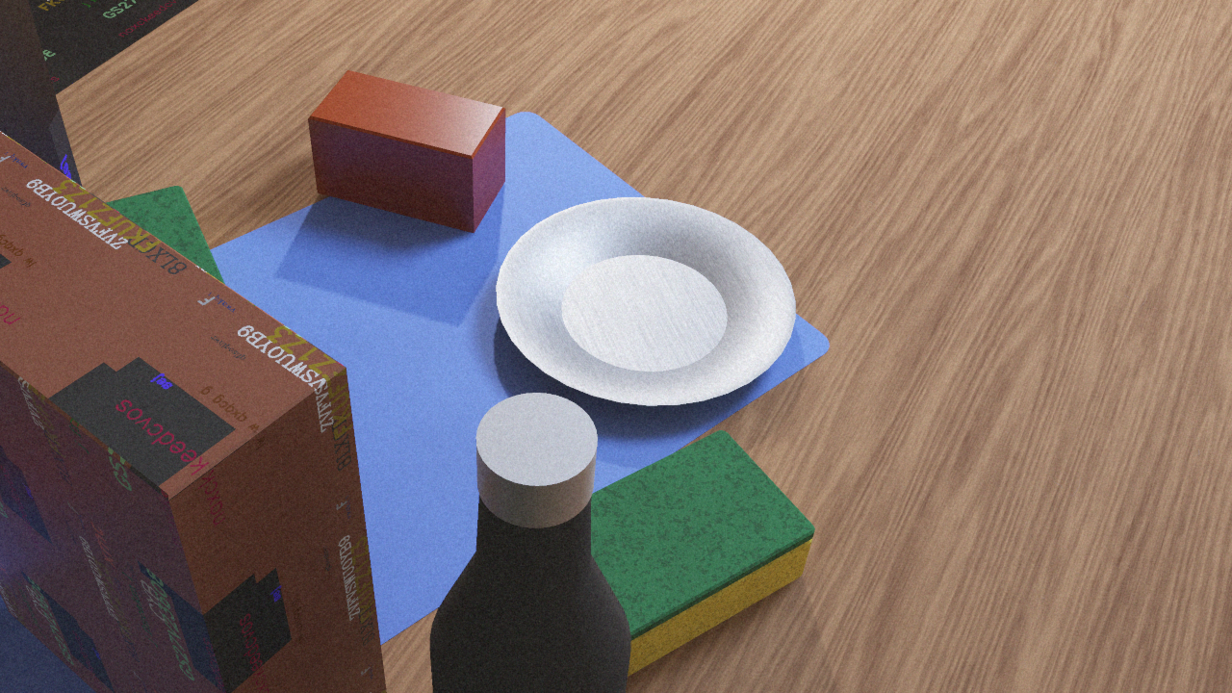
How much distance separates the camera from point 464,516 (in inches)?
23.18

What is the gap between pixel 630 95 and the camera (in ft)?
2.701

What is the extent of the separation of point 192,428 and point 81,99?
52.2cm

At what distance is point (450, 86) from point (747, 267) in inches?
9.55

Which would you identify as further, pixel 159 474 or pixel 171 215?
pixel 171 215

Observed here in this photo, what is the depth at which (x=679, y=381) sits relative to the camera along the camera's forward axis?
63.9cm

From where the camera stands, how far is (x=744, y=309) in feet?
2.236

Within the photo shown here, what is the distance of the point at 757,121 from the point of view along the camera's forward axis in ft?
2.665

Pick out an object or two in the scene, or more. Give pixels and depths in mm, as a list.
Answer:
- sponge (694, 543): 544 mm

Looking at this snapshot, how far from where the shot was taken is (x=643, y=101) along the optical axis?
2.689 ft

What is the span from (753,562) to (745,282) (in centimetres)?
19.7

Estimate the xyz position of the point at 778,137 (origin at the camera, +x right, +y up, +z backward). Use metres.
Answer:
(0.100, 0.128, -0.803)

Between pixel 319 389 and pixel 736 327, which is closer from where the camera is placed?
pixel 319 389

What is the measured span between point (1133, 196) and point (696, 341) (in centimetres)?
30.5

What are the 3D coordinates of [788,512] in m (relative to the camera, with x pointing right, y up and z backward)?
(0.074, -0.071, -0.558)

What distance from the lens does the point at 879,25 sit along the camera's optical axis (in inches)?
35.40

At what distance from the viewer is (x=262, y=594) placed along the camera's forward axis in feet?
1.250
